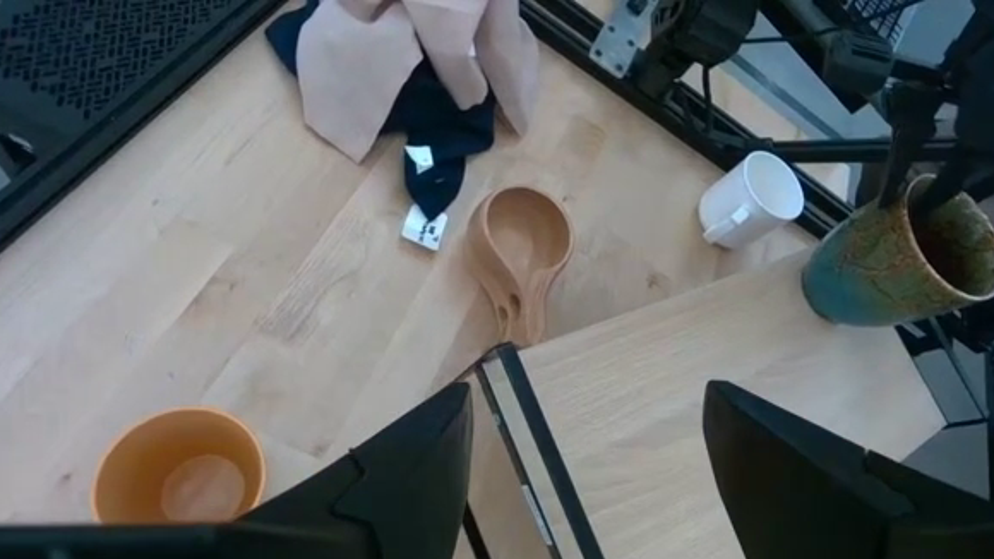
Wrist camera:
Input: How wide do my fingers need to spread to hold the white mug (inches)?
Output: About 3.2 inches
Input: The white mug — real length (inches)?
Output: About 4.6 inches
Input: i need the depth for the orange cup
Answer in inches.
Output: About 14.4 inches
